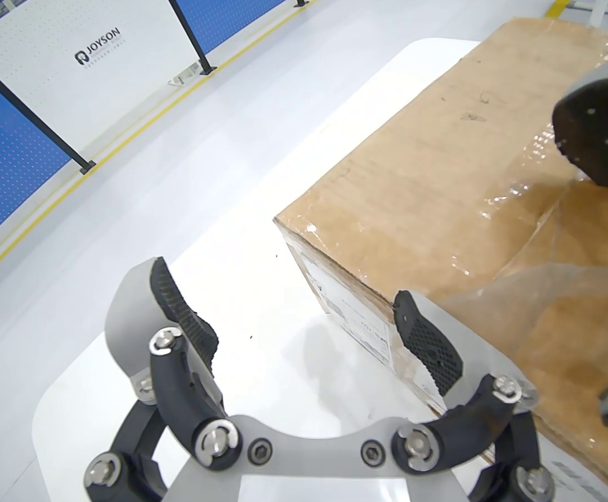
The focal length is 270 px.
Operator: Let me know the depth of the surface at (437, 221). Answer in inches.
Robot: 5.5 in
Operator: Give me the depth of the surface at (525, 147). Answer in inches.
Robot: 6.1 in
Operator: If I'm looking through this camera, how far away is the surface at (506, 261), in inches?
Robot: 4.8 in
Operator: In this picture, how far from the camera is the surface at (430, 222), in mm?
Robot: 141 mm
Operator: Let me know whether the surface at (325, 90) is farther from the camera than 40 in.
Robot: Yes
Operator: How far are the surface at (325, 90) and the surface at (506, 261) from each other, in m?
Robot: 2.035 m
